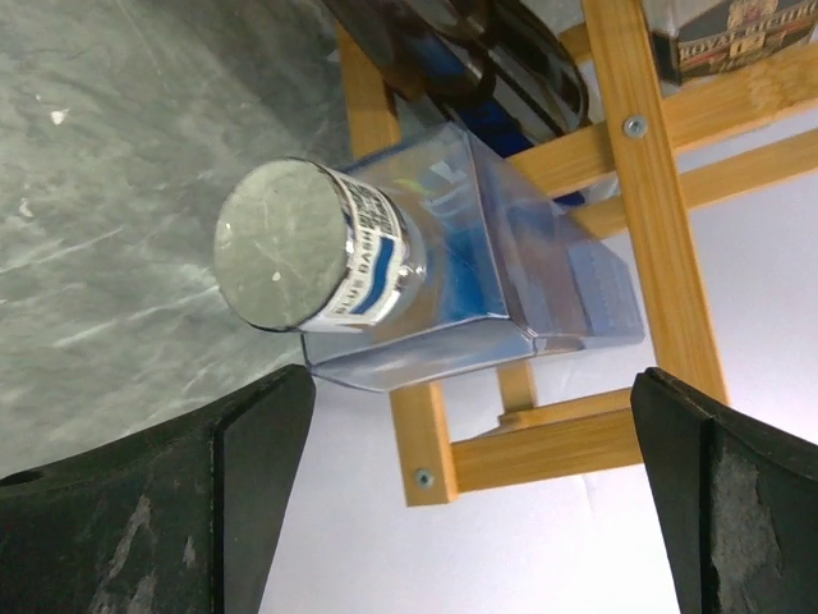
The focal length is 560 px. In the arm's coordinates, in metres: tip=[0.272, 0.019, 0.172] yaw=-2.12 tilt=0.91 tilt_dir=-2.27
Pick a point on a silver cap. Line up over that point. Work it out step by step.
Silver cap: pixel (281, 229)
Spot straight below the gripper: (128, 124)
Offset right in the picture ≈ -0.019 m (measured in the arm's xy plane; from this camera angle, the point appears right of the landing spot)
Offset up in the picture ≈ 0.058 m (measured in the arm's xy plane; from this camera angle, the point appears below the landing spot)
Picture right, in the arm's axes = (cos(yaw), sin(yaw)) = (cos(-2.12), sin(-2.12)) = (-0.522, -0.853)
Picture up, in the arm's axes = (-sin(yaw), cos(yaw)) = (0.853, -0.522)
Move = offset right × picture right + offset up × picture up = -0.019 × (-0.522, -0.853) + 0.058 × (0.853, -0.522) = (0.059, -0.014) m
Goal = tip + move = (0.272, 0.019) + (0.059, -0.014) = (0.331, 0.005) m
Length of the move = √(0.059² + (-0.014)²) = 0.061 m
Lined up to begin with (within 0.02 m)? 0.061 ≥ 0.02, so no
